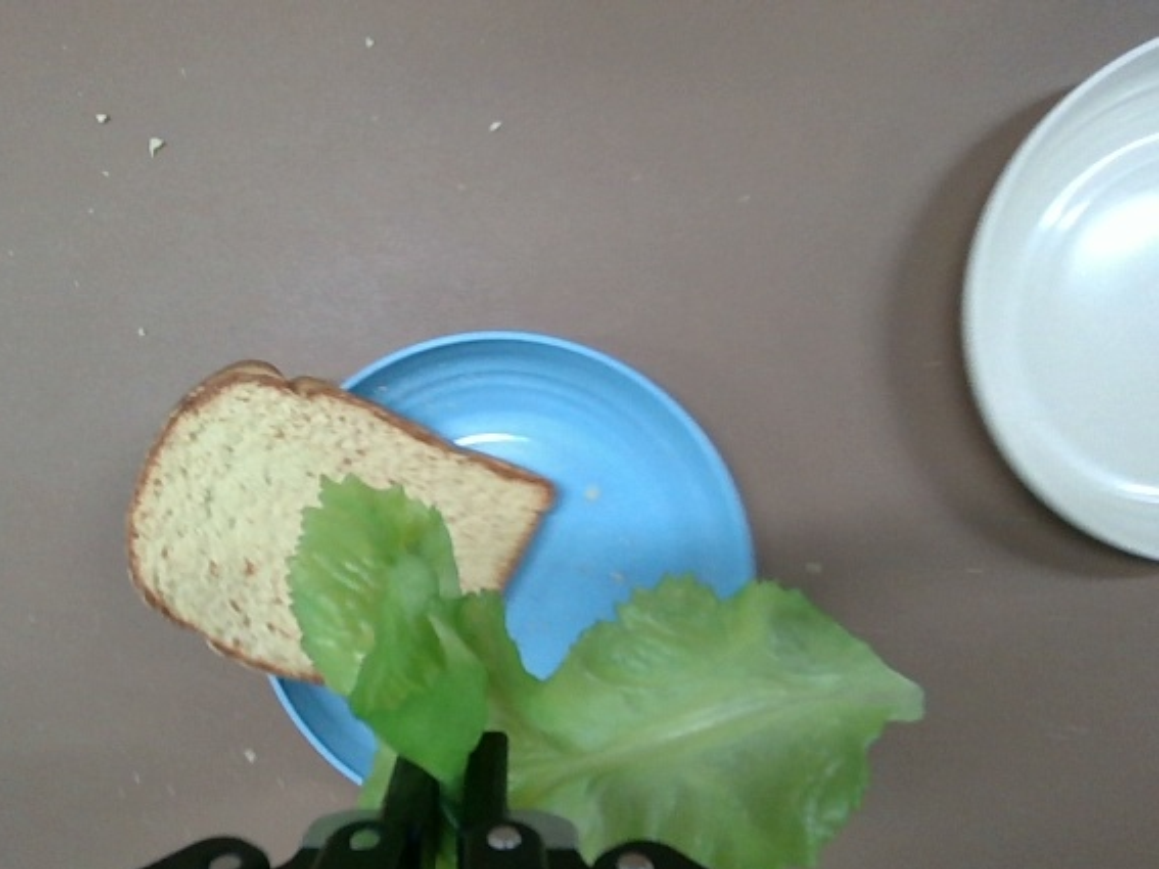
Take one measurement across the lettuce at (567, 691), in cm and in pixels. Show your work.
Physical size ≈ 12.0 cm
Endpoints: (302, 625), (867, 767)
Apparent size = √((867 - 302)² + (767 - 625)²) = 583 px
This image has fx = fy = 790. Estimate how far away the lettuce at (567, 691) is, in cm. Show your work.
Depth = focal length × physical size / apparent size = 790 × 12.0 / 583 = 16.3 cm
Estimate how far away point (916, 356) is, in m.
0.320
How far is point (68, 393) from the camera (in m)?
0.341
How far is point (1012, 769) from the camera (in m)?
0.336
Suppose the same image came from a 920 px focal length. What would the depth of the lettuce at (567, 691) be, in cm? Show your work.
Depth = focal length × physical size / apparent size = 920 × 12.0 / 583 = 18.9 cm
